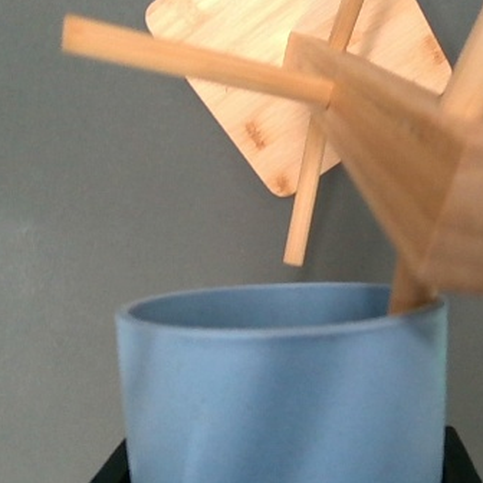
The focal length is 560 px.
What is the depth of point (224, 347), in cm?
9.9
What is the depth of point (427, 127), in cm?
10.2
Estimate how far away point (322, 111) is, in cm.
19.3
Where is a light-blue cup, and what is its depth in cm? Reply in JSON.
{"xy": [285, 403], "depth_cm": 10.0}
